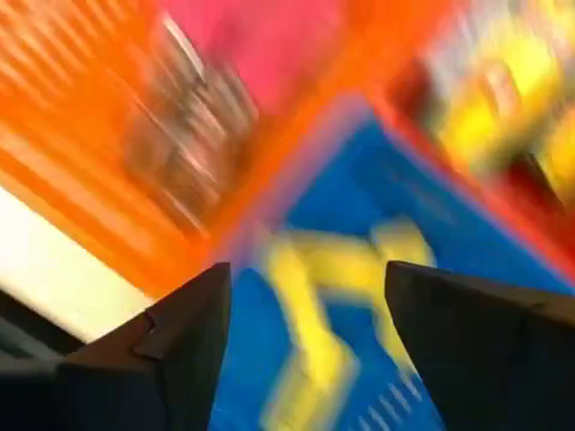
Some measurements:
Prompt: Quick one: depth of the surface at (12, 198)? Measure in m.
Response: 0.161 meters.

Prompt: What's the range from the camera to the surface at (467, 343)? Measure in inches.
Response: 2.9 inches.

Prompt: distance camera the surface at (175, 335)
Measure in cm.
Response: 6.4 centimeters.

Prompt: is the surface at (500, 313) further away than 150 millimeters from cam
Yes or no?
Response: No.

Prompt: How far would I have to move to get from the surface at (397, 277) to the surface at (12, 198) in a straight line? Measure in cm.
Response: 15.9 centimeters.

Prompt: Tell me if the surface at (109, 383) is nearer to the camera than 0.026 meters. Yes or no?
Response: No.

